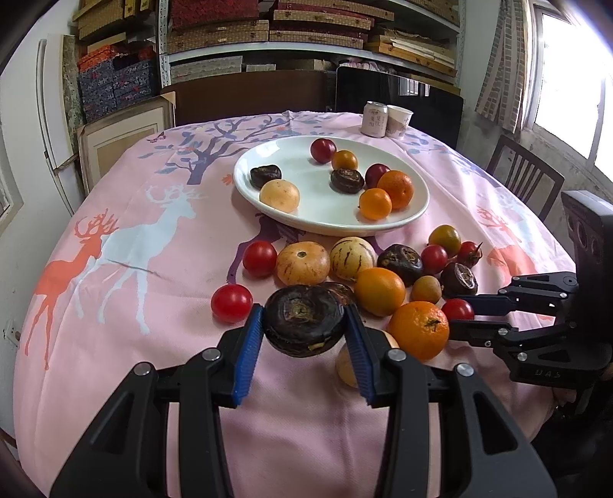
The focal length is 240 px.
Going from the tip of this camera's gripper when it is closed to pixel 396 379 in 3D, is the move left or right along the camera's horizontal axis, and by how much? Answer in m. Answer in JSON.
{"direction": "right", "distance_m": 0.032}

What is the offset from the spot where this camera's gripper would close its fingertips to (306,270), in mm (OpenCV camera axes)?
(3, -21, 47)

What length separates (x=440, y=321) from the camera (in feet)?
0.44

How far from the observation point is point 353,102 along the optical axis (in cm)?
107.3

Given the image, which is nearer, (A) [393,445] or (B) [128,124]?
(A) [393,445]

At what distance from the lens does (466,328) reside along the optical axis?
0.13 meters

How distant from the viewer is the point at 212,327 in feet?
0.53

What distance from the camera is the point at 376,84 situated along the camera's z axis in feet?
3.34

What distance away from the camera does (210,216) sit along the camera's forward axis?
25.7cm

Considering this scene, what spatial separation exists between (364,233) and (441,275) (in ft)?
0.28

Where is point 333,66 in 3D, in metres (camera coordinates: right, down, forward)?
(0.185, -1.127, 1.097)

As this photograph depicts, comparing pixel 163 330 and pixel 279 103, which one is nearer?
pixel 163 330

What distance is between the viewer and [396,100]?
1.09 metres

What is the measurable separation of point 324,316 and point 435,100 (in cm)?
165.2

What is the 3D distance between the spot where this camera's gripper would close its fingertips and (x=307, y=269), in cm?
5.3

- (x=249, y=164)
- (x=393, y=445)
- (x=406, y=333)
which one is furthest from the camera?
(x=249, y=164)

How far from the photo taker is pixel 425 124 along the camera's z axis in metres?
1.21

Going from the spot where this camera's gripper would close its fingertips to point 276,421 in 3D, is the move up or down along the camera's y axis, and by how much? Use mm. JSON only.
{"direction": "down", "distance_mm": 68}

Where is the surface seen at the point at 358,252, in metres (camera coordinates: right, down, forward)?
(0.045, 0.000, 0.186)

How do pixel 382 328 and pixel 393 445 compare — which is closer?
pixel 393 445

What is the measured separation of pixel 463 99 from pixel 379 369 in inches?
73.15

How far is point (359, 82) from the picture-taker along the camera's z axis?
39.49 inches

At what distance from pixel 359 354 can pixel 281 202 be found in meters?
0.18

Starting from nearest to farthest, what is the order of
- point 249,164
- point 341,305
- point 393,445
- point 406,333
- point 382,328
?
point 393,445 < point 341,305 < point 406,333 < point 382,328 < point 249,164

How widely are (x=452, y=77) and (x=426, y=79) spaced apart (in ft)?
1.11

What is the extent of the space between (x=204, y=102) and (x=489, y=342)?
135.5 cm

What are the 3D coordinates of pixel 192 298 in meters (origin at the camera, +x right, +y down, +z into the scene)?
(-0.092, 0.038, 0.179)
